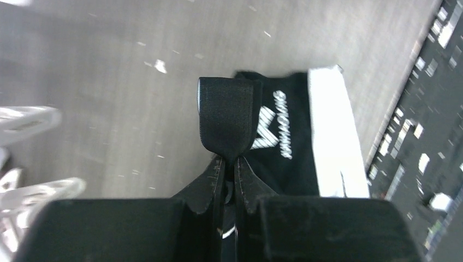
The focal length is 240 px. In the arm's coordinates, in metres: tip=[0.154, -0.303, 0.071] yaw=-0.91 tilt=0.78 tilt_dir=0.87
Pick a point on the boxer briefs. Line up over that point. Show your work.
Boxer briefs: pixel (284, 136)
Going straight down, the gripper lands at: (241, 145)
Gap right in the picture ~ 0.036 m
Gap up in the picture ~ 0.010 m
Picture right, in the arm's axes = (cos(yaw), sin(yaw)) = (cos(-0.91), sin(-0.91)) = (0.614, -0.790)
Picture up, in the arm's axes = (-sin(yaw), cos(yaw)) = (0.790, 0.614)
Move = gap right * picture right + gap up * picture up = 0.036 * (0.614, -0.790) + 0.010 * (0.790, 0.614) = (0.030, -0.022) m
Goal = tip + move = (0.154, -0.303) + (0.030, -0.022) = (0.184, -0.325) m
Distance to move = sqrt(0.030**2 + (-0.022)**2) = 0.037 m
Lined up before moving (within 0.02 m)? 0.037 >= 0.02, so no
